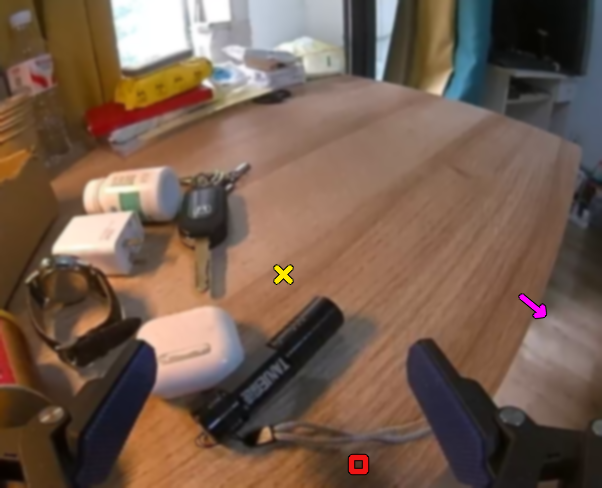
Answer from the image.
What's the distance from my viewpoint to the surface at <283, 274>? 219 mm
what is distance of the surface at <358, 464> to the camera 127 mm
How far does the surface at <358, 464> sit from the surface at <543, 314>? 1261 mm
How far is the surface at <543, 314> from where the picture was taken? 1046 mm
